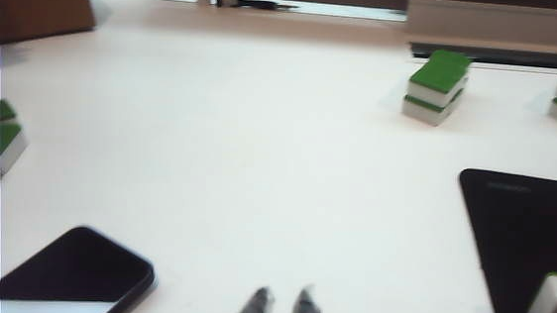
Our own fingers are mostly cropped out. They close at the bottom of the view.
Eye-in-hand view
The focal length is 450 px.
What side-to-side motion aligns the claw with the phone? Left 0.15 metres
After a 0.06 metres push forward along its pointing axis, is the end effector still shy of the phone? Yes
